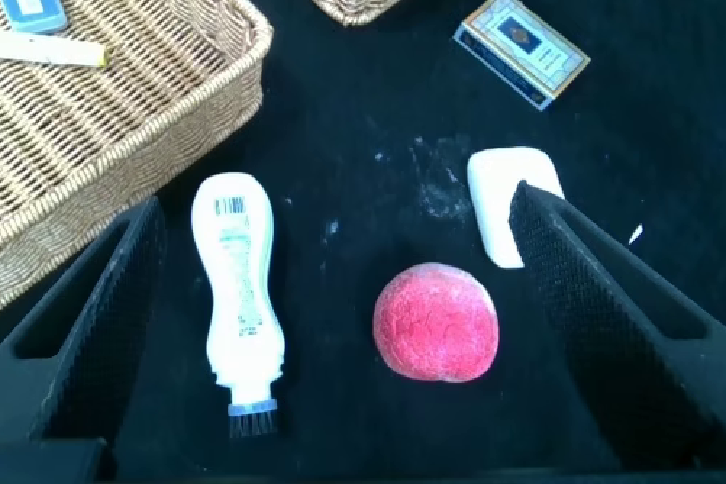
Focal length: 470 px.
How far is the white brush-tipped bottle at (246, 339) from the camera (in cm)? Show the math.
Real span ≈ 14.6 cm
Opposite edges: (227, 174), (257, 433)
Span in pixels = √((257 - 227)² + (433 - 174)²) = 261 px
Distance from the camera = focal length · real span / span in pixels = 470 · 14.6 / 261 = 26.3 cm
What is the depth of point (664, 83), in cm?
41.2
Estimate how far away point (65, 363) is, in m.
0.07
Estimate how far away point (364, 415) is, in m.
0.28
